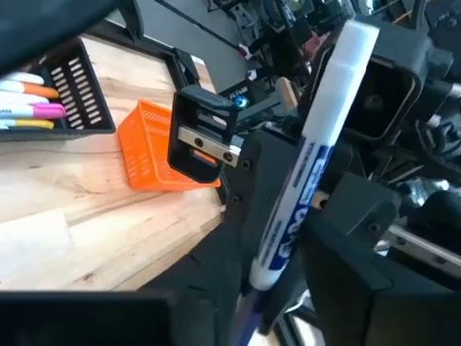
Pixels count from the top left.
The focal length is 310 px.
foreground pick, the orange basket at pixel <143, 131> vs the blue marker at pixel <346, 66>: the blue marker
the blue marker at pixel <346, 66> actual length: 8.8 centimeters
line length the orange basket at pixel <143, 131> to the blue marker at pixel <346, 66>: 33.5 centimeters
